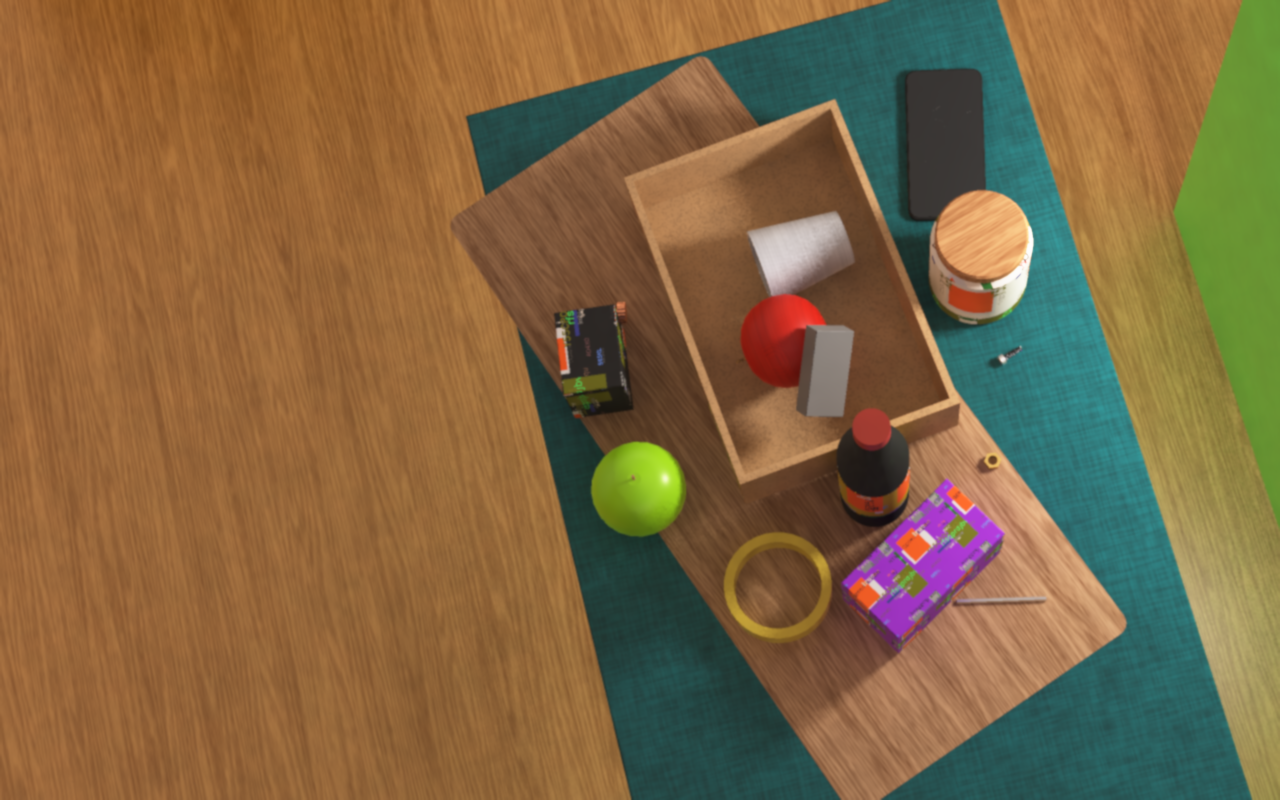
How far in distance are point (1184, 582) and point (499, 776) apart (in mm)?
883

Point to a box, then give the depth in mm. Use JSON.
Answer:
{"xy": [922, 565], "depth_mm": 1958}

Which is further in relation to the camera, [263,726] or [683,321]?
[263,726]

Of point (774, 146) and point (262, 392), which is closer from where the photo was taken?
point (774, 146)

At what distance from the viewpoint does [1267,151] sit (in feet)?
8.11

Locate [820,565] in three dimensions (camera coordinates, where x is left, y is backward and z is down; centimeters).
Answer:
(-15.6, -202.0, 14.3)

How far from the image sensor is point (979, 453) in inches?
80.93

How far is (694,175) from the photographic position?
6.935 ft

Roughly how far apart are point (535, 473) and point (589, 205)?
908mm

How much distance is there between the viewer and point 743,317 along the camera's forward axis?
210.9cm

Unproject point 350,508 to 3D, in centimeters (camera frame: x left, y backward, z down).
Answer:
(37.5, -303.2, 14.1)

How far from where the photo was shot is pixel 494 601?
2979 mm

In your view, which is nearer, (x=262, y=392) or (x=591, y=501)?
(x=591, y=501)

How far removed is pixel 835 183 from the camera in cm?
213.4

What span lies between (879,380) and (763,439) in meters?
0.12

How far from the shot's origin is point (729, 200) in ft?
7.02

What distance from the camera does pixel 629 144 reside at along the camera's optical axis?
2.17 m

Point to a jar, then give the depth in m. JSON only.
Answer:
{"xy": [979, 257], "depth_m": 1.974}

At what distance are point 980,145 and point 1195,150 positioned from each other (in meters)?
0.77
